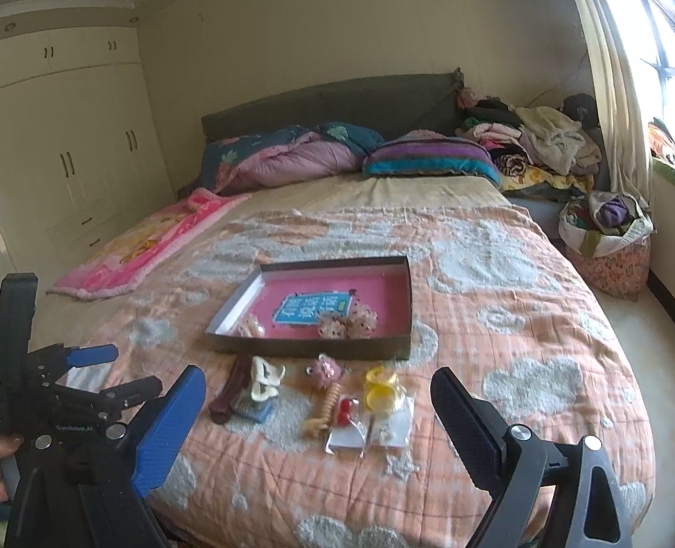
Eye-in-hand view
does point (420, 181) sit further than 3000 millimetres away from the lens no
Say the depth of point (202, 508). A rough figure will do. 229 millimetres
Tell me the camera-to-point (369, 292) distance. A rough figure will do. 508 millimetres
